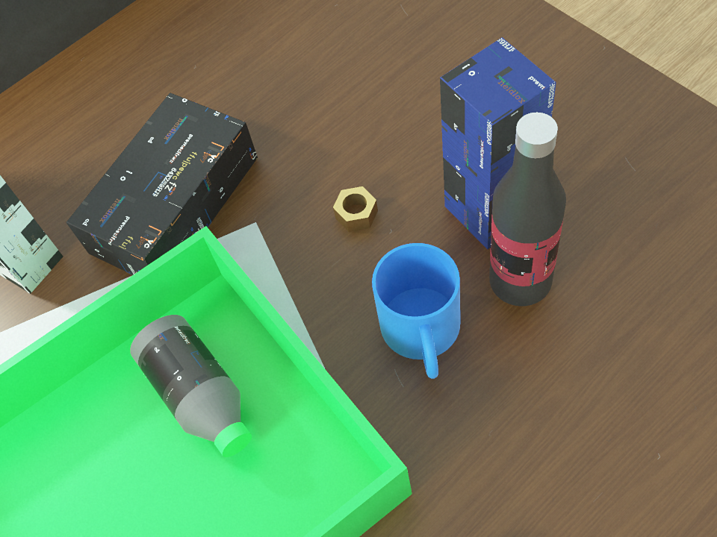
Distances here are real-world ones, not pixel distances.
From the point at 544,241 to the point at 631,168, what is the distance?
0.218 m

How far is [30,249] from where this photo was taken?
880 millimetres

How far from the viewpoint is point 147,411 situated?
2.717 feet

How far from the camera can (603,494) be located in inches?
29.54

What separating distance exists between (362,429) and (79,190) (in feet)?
1.475

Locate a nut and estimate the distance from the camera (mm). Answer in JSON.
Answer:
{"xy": [354, 199], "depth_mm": 914}

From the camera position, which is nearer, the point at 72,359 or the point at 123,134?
the point at 72,359

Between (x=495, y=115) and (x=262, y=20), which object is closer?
(x=495, y=115)

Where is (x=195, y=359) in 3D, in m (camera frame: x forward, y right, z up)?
(0.787, -0.144, -0.080)

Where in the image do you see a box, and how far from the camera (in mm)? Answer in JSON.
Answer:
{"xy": [486, 127], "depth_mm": 722}

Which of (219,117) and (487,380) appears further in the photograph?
(219,117)

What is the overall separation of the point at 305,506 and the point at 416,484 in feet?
0.322

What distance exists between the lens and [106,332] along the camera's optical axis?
2.749 ft

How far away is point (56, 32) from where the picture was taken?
3.808ft

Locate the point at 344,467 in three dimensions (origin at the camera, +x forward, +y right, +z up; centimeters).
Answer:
(78.2, -1.2, -17.5)

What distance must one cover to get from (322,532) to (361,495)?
41 mm

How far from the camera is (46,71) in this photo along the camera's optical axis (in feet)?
3.492

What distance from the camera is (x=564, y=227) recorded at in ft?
2.895

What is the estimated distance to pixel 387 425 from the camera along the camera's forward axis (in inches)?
31.51
